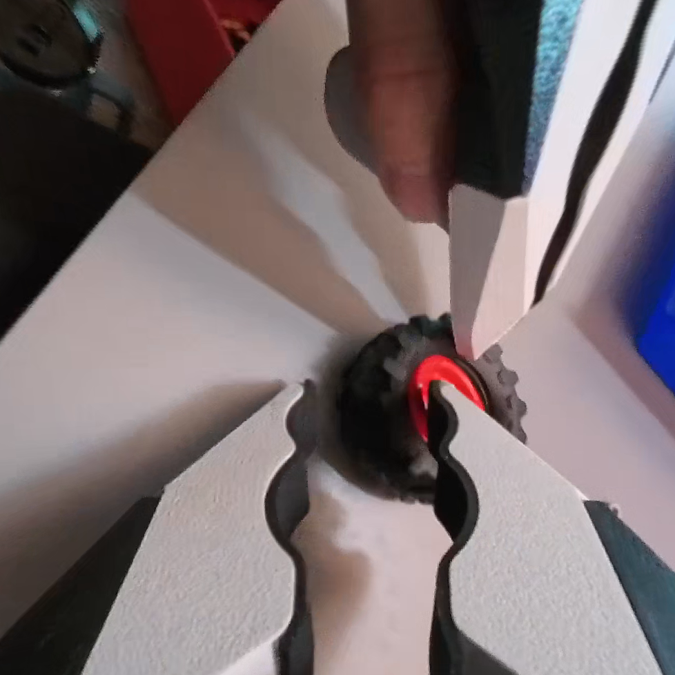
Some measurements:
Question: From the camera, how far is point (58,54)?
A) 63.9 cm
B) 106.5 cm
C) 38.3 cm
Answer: A

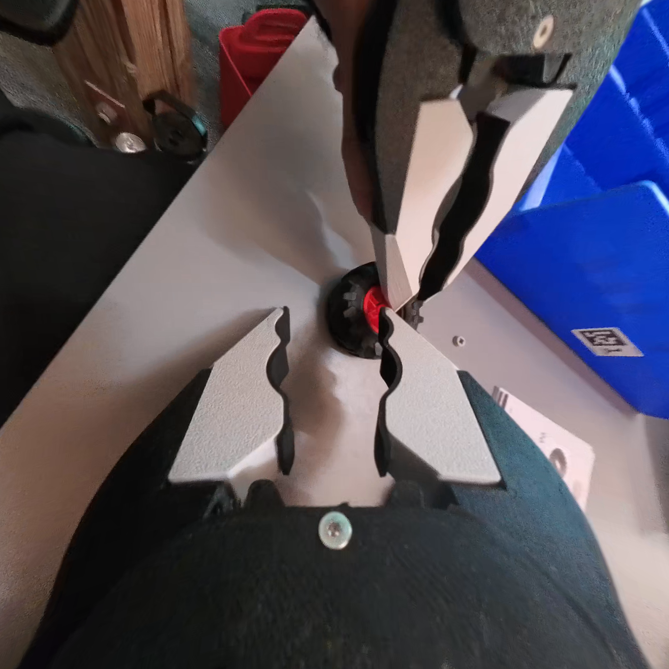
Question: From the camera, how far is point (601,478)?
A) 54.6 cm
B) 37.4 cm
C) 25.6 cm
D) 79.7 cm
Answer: C

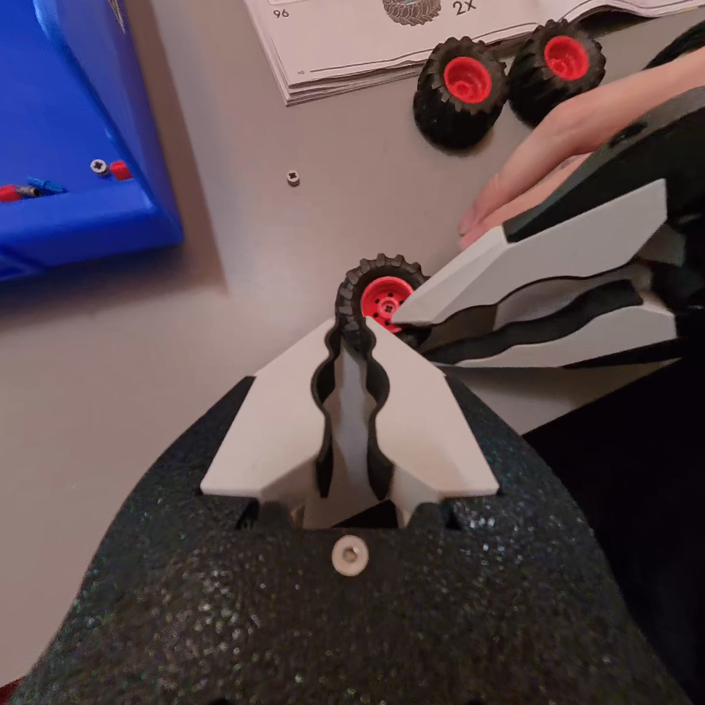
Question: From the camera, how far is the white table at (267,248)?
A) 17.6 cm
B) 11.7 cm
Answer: A

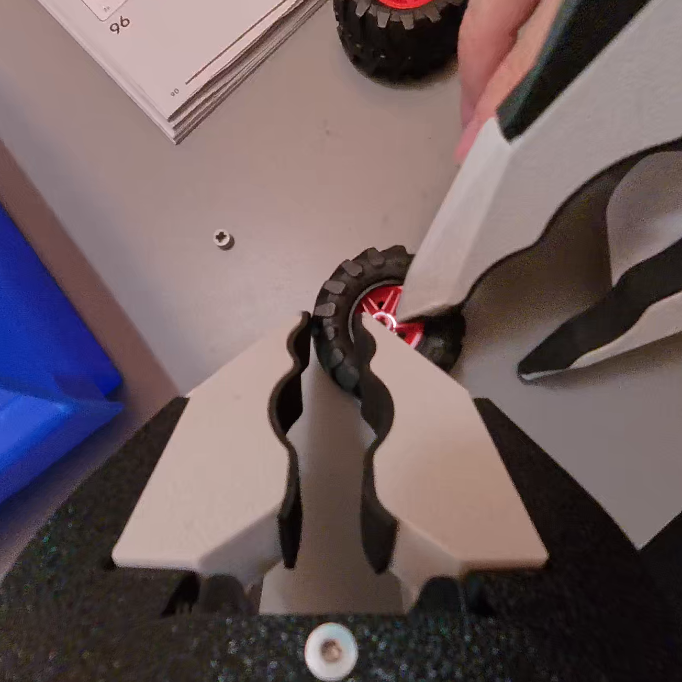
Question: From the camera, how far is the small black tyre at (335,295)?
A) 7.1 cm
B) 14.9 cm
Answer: B

